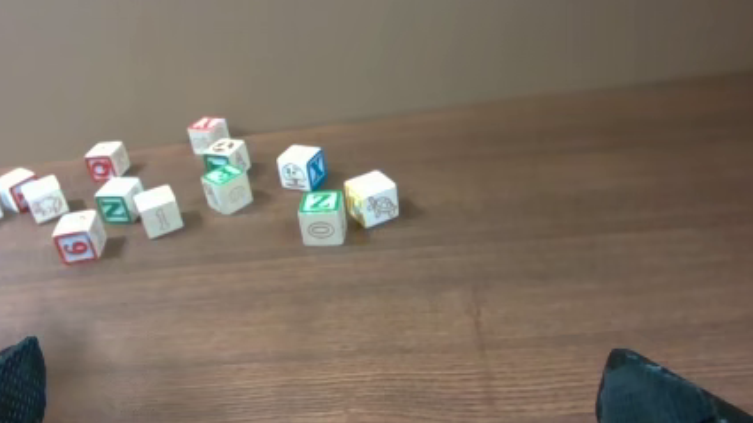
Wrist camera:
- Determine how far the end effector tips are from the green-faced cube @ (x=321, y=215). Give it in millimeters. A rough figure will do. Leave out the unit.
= 328
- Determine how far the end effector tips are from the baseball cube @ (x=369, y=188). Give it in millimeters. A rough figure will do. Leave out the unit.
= 349
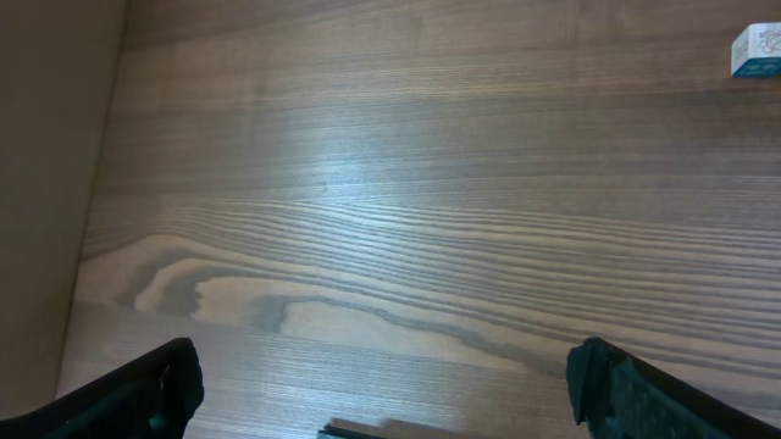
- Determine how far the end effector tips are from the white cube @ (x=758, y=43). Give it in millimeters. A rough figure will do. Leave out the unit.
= 418
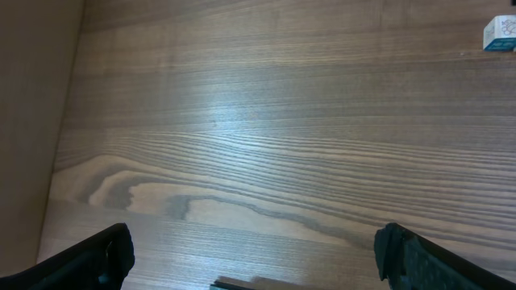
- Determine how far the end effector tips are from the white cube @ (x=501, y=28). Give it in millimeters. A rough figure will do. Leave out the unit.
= 418
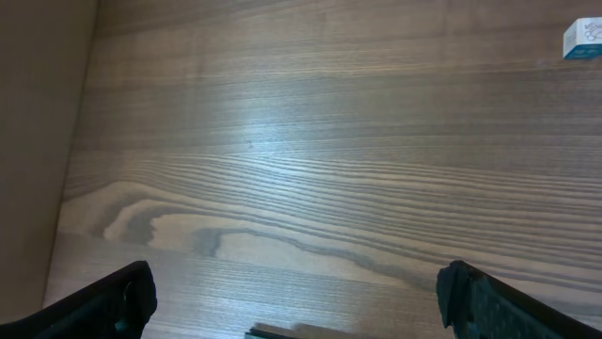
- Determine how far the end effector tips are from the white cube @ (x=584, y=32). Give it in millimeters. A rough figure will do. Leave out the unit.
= 419
